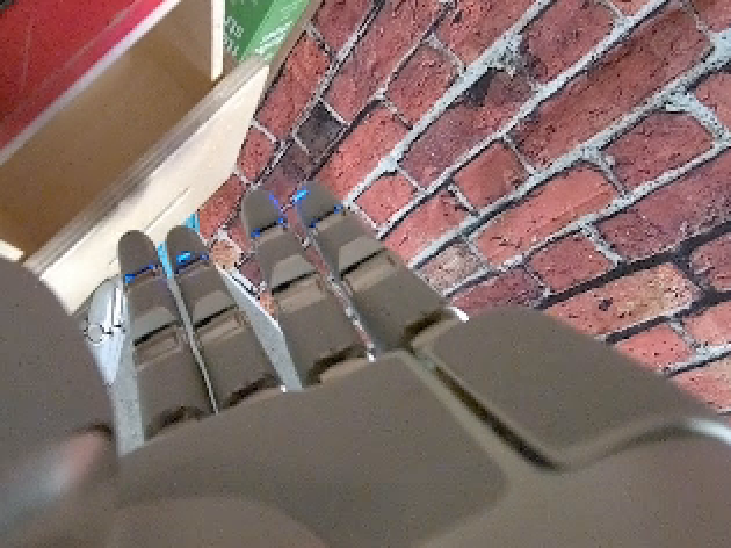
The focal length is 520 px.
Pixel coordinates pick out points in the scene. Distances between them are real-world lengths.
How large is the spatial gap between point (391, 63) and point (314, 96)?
0.124m

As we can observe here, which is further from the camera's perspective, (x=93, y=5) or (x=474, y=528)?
(x=93, y=5)

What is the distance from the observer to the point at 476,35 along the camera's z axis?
643 mm

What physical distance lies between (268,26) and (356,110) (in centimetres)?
45.4

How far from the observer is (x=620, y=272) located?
728mm

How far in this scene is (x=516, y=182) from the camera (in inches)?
28.56

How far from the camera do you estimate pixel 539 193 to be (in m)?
0.717

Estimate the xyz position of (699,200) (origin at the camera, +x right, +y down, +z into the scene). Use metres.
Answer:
(0.331, -0.071, 0.646)

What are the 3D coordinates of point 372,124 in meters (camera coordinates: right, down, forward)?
(0.003, -0.195, 0.751)

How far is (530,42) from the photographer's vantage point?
2.055 ft

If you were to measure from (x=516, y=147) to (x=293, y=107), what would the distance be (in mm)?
309

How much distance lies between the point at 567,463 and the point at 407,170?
730 mm

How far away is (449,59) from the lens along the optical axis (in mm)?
668

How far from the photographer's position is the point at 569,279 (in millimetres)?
763

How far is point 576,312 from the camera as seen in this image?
2.580 feet

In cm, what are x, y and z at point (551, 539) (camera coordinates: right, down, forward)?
(1.8, 2.5, 5.9)

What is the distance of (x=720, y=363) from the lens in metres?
0.742

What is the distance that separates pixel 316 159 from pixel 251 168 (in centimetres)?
13.6

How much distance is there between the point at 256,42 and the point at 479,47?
0.408 metres
